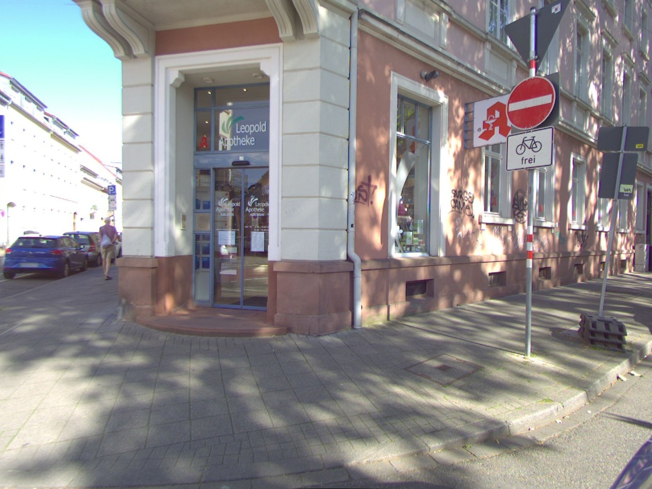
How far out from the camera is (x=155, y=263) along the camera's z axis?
232 inches

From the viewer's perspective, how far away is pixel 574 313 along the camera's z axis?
7069 millimetres

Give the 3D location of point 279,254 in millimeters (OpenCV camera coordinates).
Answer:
(-614, 133, 5454)

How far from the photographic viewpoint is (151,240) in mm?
5958

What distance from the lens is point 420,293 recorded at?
6897 mm

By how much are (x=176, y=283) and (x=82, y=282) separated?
6931mm

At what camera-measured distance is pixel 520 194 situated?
29.7ft

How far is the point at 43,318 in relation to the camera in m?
6.40

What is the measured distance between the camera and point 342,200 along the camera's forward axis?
215 inches

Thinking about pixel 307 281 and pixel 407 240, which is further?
pixel 407 240

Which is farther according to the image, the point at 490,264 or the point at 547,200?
the point at 547,200

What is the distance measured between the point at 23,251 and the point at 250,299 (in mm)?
10063

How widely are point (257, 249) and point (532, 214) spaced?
6833mm

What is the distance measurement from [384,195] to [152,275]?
141 inches

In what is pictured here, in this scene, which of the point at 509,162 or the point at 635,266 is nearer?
the point at 509,162

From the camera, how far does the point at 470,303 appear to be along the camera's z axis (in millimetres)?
7445

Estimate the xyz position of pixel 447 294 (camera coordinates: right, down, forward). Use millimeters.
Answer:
(2166, 846, 7144)

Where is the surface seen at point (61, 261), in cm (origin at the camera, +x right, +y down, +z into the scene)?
(-868, 54, 1354)

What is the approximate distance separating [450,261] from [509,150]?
101 inches

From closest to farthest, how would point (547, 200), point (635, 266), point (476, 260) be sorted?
point (476, 260), point (547, 200), point (635, 266)

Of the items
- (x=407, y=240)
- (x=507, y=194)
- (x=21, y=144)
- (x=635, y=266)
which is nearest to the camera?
(x=407, y=240)

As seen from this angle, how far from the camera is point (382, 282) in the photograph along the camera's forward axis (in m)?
6.06

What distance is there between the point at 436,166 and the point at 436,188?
1.25 feet
